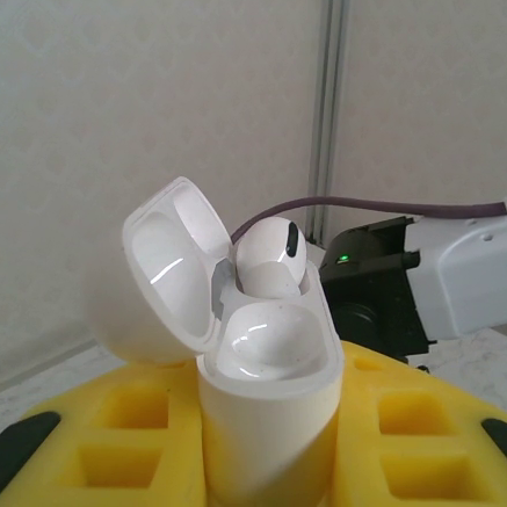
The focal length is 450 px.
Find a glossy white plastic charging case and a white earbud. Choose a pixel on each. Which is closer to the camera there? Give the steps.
Glossy white plastic charging case: pixel (166, 301), depth ≈ 5.9 cm
White earbud: pixel (272, 251), depth ≈ 9.1 cm
Compare the depths: 5.9 < 9.1
Closer to the camera: glossy white plastic charging case
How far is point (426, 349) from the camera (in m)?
0.25
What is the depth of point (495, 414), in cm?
6.2
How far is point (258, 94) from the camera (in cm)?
73.3
